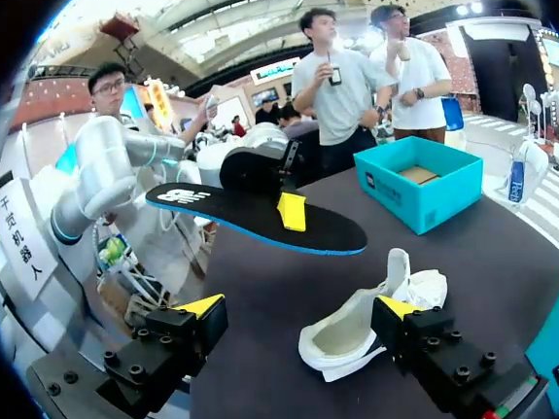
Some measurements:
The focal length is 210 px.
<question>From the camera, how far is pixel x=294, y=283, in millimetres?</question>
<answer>483 mm</answer>
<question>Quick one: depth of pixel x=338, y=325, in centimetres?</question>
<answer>27.2 cm</answer>
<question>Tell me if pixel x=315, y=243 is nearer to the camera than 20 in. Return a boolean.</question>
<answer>true</answer>
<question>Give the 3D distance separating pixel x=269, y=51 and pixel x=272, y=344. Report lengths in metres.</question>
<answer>7.607 m</answer>
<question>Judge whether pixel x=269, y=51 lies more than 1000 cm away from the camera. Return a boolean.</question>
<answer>false</answer>
